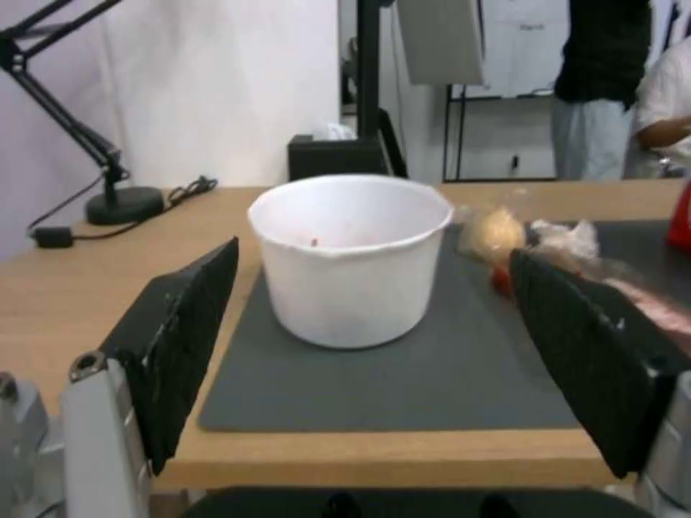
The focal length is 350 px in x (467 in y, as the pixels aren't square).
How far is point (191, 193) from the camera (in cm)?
80.5
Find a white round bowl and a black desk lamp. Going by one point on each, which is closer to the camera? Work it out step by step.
White round bowl: pixel (342, 252), depth ≈ 30.9 cm
Black desk lamp: pixel (133, 203), depth ≈ 69.8 cm
Compare the depths: 30.9 < 69.8
Closer: white round bowl
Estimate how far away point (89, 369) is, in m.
0.073
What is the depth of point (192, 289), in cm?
9.7
